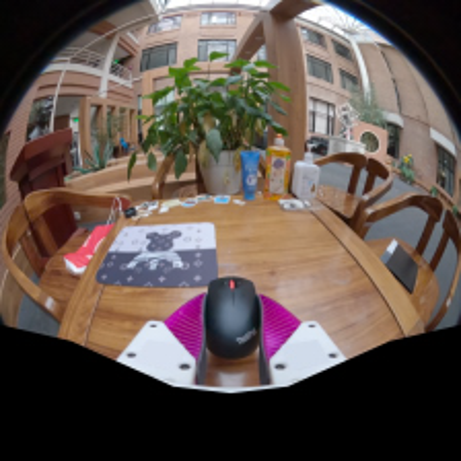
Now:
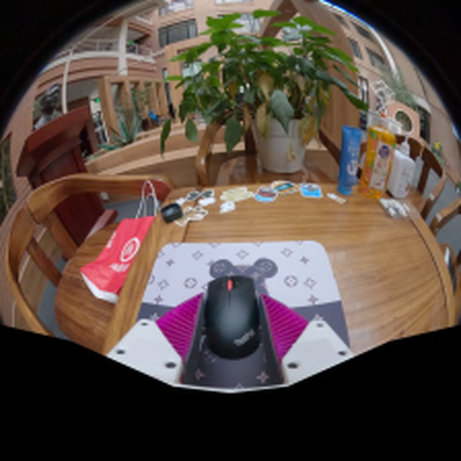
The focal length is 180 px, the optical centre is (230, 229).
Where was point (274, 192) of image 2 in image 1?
[195, 201]
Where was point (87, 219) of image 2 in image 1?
[63, 233]
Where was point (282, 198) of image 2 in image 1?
[200, 204]
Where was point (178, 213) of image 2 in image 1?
[134, 212]
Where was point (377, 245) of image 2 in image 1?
[260, 225]
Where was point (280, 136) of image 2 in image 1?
[217, 166]
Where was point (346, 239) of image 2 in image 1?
[234, 222]
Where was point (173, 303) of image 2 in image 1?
[124, 251]
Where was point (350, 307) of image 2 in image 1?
[224, 252]
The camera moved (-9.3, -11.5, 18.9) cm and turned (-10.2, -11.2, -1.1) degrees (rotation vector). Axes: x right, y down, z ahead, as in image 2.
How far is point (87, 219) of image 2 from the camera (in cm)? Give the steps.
In image 1: (63, 233)
Lens distortion: too large to triangulate
Depth by eye ≈ 110.7 cm
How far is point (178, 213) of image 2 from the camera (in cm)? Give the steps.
In image 1: (134, 212)
Lens distortion: too large to triangulate
Depth by eye ≈ 33.1 cm
